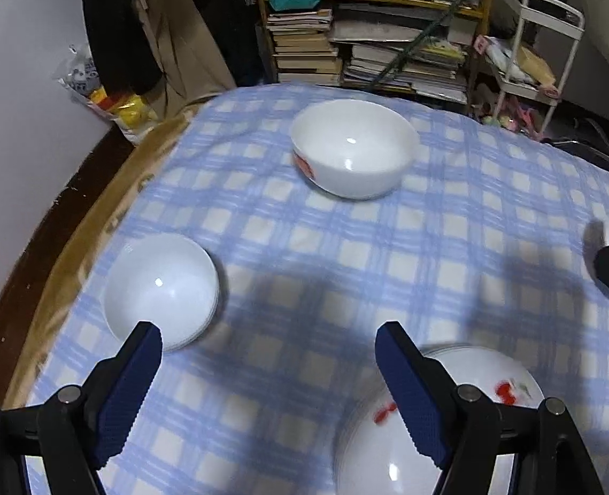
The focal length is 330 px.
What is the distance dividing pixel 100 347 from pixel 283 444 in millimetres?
213

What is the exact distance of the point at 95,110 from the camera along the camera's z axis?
93.1 cm

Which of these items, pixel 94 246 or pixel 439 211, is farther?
pixel 94 246

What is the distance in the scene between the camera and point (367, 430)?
0.727 ft

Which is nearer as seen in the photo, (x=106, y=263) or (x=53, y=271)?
(x=106, y=263)

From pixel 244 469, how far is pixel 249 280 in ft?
0.58

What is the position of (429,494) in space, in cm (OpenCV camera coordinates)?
(11.1, 20.5, 20.4)

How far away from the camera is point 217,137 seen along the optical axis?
0.44 meters

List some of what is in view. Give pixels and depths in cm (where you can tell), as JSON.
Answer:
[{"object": "white trolley", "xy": [553, 21]}, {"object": "blue-checked tablecloth", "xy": [306, 265], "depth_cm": 31.6}, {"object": "small white bowl", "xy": [162, 292], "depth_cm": 30.4}, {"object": "big white bowl", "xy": [354, 147], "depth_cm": 38.3}, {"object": "cluttered bookshelf", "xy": [370, 40], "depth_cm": 86.0}]

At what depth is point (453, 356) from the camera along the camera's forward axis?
0.767 ft

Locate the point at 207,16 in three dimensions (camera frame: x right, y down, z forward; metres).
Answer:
(-0.287, -0.727, 0.820)

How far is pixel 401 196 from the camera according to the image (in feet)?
1.17

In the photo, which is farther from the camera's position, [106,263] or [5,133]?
[5,133]

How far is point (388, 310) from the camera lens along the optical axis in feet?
0.96

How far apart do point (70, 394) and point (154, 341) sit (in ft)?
0.12

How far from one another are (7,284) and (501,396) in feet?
4.07

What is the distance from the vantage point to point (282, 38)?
879mm

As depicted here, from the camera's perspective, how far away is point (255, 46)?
3.086 ft
